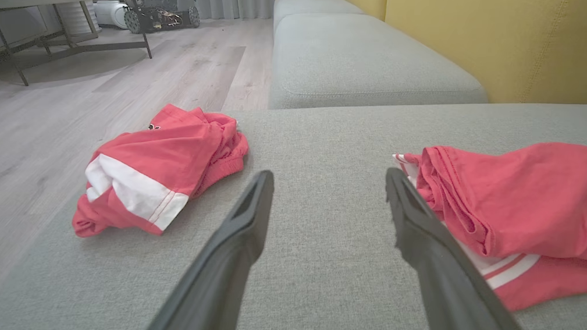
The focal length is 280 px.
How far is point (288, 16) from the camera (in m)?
1.484
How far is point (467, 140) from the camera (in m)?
0.395
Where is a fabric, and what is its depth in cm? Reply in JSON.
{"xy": [533, 9], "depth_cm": 63.8}
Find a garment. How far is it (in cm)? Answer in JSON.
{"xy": [155, 167], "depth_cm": 26.9}
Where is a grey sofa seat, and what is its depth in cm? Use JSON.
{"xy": [331, 298], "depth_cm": 22.0}
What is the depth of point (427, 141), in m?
0.392
